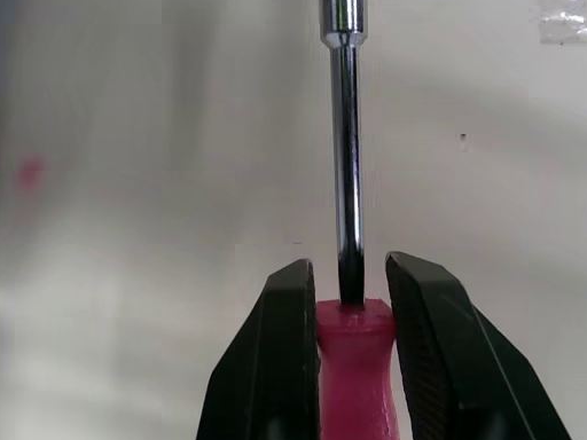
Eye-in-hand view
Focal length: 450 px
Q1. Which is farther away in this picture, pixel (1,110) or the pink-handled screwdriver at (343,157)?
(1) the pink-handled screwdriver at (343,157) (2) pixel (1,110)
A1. (2)

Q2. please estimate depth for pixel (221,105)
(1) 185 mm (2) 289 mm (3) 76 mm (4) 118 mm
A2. (4)

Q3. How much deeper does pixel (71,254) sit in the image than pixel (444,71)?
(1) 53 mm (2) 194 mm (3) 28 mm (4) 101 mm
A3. (3)

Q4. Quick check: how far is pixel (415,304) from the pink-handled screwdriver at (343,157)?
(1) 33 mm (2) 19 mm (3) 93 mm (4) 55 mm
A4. (1)

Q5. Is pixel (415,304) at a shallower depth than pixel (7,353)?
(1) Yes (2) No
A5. (1)

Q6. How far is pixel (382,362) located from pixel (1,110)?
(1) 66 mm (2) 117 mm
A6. (2)

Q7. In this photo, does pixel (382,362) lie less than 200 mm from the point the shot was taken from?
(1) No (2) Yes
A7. (2)

